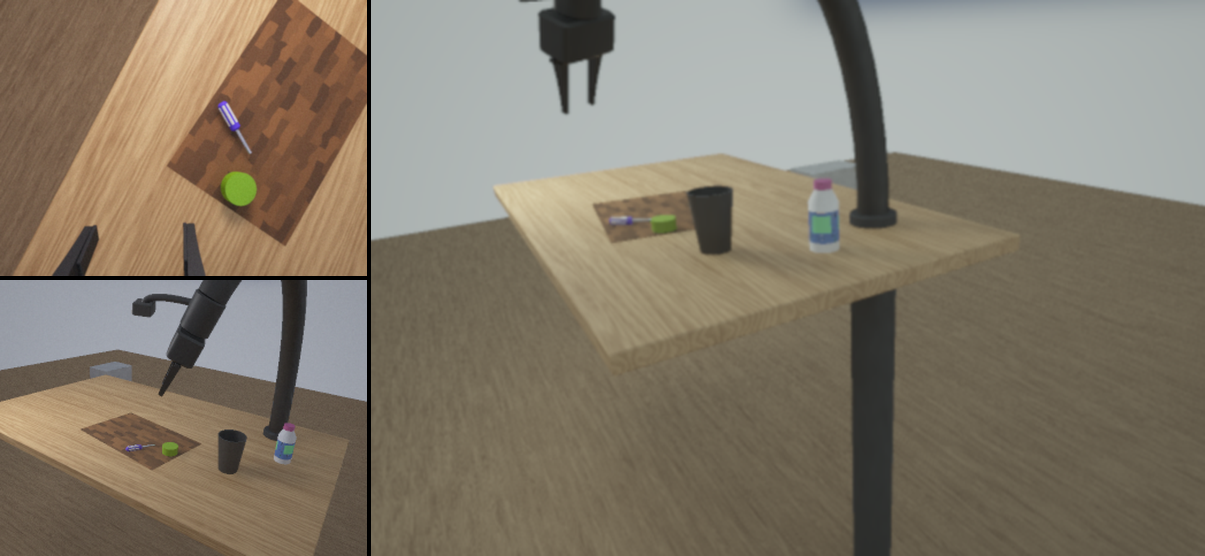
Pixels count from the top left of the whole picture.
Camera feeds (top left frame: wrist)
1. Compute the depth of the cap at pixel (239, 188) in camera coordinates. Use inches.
15.3 inches
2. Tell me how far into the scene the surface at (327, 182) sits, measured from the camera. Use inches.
17.2 inches
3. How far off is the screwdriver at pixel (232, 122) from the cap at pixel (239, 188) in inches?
3.8 inches
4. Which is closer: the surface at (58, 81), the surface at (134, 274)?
the surface at (134, 274)
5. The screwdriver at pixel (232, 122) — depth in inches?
15.8 inches
